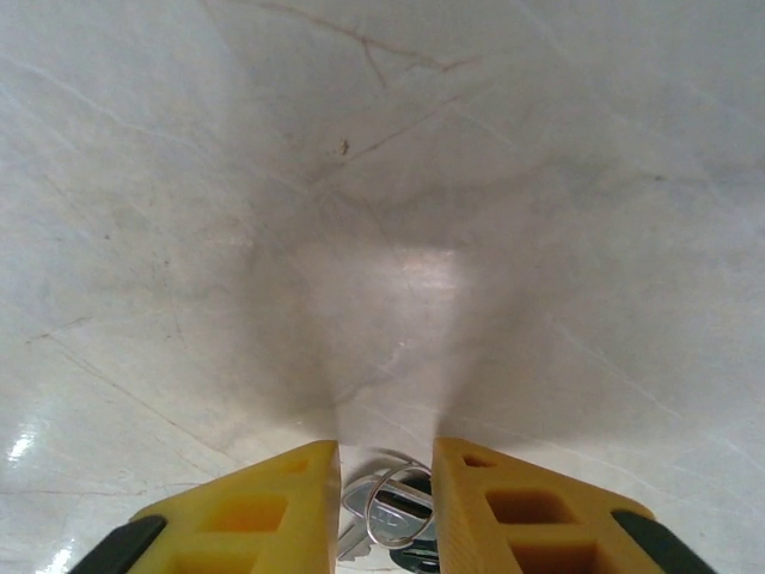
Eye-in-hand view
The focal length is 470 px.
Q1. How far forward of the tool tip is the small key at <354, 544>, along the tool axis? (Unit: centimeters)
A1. 1.0 cm

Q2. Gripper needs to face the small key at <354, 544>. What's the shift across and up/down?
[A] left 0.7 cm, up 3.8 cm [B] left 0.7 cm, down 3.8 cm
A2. B

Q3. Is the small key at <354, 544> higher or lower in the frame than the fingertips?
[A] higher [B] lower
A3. B

